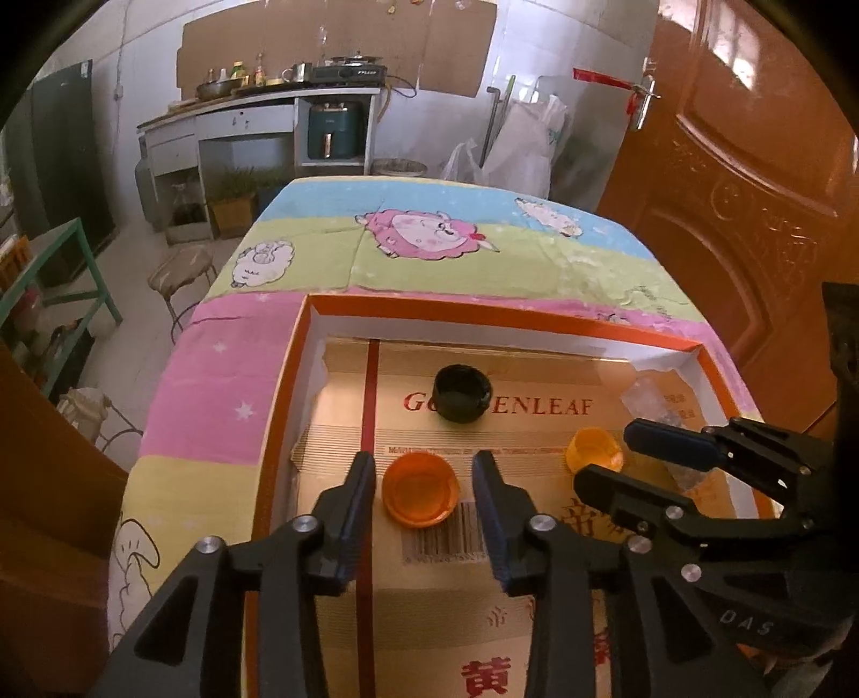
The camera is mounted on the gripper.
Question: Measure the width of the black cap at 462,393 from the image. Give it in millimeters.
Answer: ~30 millimeters.

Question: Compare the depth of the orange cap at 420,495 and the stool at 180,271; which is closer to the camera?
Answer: The orange cap.

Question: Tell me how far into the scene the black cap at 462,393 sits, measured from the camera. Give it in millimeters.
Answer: ~167 millimeters.

